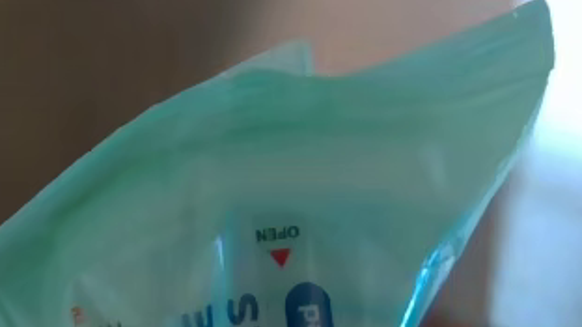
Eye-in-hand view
depth from camera for point (30, 12)
In millimetres, please. Leave out the unit.

196

Please give distance of point (146, 4) from point (43, 180). In millimetres, please. Leave out the unit.

79

Find out if point (43, 180) is farther than 300 mm from the camera

no

Give me the range from the camera to point (146, 4). In millimetres, please. Leave out the unit.

230

Give an estimate of the distance between point (131, 71) and point (30, 12). In millimetres, please. Leave out the unit.

49

